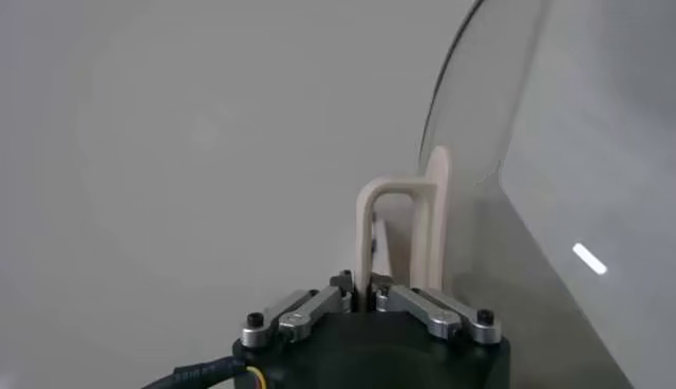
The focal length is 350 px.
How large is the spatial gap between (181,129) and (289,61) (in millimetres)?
221

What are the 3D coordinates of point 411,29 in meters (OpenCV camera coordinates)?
(0.105, -0.244, 0.496)

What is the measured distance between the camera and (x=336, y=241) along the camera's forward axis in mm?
728

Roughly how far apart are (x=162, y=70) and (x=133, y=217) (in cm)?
30.3

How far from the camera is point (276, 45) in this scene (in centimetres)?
51.0

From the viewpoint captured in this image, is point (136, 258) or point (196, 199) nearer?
point (196, 199)

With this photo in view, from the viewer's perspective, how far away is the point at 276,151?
0.612 m

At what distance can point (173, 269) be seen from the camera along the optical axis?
74.5 centimetres

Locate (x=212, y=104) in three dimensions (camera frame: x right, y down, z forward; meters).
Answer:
(-0.203, -0.155, 0.562)

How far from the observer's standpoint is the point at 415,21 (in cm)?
49.1

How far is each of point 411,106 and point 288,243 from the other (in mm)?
370

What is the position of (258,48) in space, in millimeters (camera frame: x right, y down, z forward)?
(-118, -224, 512)

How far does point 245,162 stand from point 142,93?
192 millimetres

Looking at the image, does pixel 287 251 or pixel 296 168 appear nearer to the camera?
pixel 296 168

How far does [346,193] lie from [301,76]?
0.230m

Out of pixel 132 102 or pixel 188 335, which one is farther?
pixel 188 335

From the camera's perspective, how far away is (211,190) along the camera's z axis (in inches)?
25.93

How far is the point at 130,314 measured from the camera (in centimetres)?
81.0

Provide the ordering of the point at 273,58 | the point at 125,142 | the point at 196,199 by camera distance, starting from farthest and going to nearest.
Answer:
1. the point at 196,199
2. the point at 125,142
3. the point at 273,58

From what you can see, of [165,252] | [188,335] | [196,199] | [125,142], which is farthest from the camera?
[188,335]

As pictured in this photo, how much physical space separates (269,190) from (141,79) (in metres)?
0.274

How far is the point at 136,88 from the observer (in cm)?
54.4

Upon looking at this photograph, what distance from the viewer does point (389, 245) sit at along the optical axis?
2.414ft
